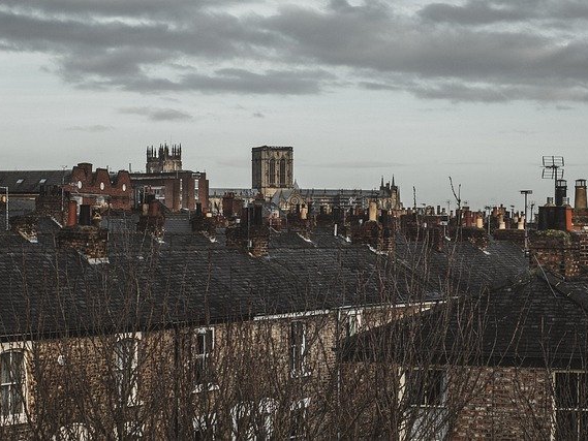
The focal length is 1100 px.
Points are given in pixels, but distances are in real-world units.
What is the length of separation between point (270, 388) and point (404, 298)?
15999 millimetres

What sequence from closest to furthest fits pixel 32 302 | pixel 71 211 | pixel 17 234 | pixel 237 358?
pixel 237 358 < pixel 32 302 < pixel 71 211 < pixel 17 234

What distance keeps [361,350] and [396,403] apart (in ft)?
21.3

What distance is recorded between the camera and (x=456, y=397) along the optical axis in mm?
12406

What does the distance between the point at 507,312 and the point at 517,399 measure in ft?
7.27

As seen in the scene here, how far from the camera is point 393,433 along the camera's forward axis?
11.3m

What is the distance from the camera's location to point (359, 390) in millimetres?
13181

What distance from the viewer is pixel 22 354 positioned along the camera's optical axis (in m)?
13.1

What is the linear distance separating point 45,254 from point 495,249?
908 inches

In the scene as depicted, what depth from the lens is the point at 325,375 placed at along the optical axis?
25198 millimetres

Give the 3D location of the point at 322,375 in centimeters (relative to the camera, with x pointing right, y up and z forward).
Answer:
(71, -381, 2706)

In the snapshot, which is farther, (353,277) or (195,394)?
(353,277)

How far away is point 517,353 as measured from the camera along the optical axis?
16.3 meters

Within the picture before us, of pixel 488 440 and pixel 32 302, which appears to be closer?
pixel 488 440

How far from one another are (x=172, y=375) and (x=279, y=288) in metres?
13.9

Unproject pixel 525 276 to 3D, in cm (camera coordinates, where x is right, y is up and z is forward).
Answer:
(426, -103, 2026)

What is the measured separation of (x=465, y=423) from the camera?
692 inches

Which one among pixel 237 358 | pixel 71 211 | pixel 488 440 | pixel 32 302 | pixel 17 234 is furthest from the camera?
pixel 17 234

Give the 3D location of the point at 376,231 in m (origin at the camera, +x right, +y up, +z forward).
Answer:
(2.69, -0.37, 35.82)

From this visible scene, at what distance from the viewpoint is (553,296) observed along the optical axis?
63.2 feet

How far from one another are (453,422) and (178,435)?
3.05m

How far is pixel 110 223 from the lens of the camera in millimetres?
45225

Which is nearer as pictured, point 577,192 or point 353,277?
point 577,192
